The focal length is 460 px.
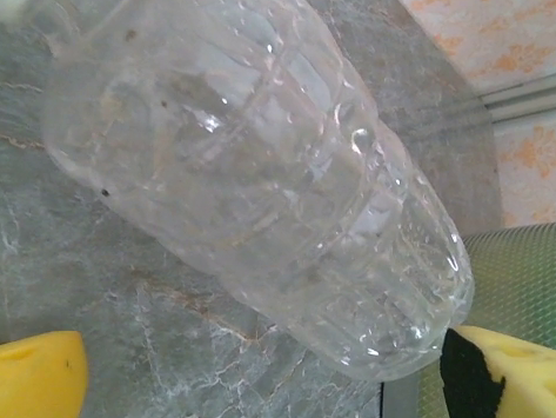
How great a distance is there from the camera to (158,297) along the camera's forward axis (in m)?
0.128

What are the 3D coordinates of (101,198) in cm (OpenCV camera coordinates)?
(-4.5, -0.3, 11.7)

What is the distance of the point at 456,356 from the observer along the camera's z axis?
0.292ft

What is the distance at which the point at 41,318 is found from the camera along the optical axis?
0.102 meters

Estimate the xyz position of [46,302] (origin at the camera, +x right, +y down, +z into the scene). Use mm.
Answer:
(-53, 21, 103)

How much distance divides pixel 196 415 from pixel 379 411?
11.1 centimetres

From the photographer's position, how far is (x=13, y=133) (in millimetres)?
101

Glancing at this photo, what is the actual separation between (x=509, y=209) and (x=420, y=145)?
268mm

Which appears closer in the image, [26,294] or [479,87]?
[26,294]

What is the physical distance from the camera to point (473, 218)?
380mm

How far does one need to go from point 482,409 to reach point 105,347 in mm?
83

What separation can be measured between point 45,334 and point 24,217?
0.095 feet

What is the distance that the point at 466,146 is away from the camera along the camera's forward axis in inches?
15.39

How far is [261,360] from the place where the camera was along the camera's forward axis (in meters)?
0.158

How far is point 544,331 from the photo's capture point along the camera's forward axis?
0.639 ft

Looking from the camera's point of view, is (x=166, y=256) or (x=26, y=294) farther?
(x=166, y=256)

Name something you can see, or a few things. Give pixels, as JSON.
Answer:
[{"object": "clear plastic bottle", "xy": [249, 157]}]
